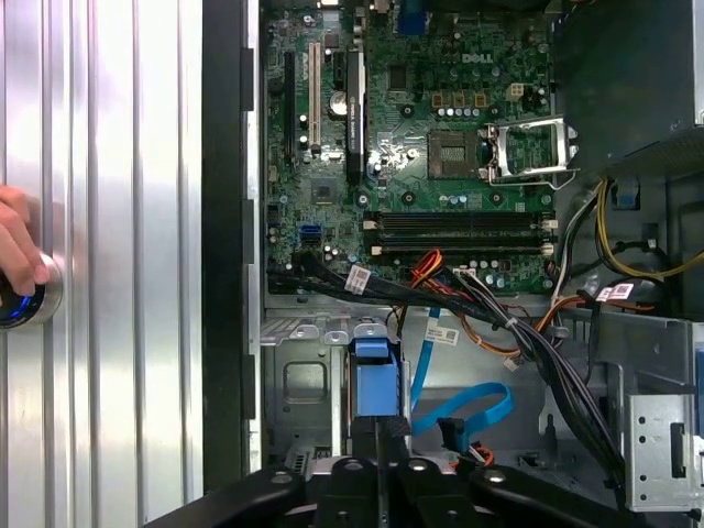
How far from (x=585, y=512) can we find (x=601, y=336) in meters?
0.241

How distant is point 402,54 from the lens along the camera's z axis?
37.3 cm

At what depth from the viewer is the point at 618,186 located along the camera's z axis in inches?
15.00

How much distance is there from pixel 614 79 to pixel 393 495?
0.318m

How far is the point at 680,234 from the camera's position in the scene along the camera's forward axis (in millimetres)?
374

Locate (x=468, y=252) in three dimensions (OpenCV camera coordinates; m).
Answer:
(0.098, -0.014, 0.361)

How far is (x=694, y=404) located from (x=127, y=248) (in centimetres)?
41.8

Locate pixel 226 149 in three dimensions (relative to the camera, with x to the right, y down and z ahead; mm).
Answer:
(-59, -58, 210)

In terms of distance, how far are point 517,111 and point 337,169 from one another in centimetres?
16.3

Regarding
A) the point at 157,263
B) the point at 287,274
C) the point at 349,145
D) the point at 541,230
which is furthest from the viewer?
the point at 157,263

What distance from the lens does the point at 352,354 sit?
230 mm

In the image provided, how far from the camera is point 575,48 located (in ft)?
1.147

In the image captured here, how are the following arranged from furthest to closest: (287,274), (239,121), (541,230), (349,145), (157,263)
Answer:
1. (157,263)
2. (541,230)
3. (287,274)
4. (349,145)
5. (239,121)

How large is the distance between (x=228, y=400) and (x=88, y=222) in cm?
26.6

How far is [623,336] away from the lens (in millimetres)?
281

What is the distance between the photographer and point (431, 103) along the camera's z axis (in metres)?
0.372

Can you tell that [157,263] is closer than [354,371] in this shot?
No

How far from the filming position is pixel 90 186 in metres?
0.382

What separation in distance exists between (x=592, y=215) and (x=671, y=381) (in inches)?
7.17

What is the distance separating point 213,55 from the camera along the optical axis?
211 millimetres

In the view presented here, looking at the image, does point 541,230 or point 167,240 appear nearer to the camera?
point 541,230

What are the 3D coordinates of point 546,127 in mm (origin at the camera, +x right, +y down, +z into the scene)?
(169, -122, 373)

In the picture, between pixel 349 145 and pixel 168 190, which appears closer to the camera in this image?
pixel 349 145
